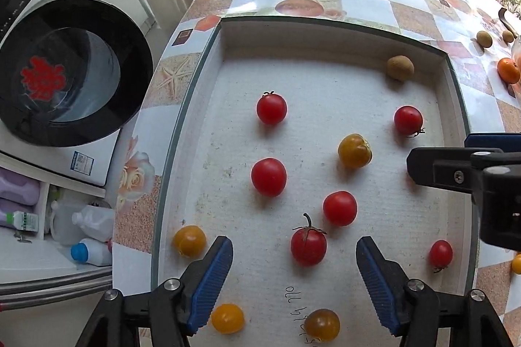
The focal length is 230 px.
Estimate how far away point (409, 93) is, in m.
0.172
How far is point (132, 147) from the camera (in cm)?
16.5
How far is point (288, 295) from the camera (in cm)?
13.7
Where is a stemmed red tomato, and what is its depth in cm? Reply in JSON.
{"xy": [308, 245], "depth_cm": 12.7}
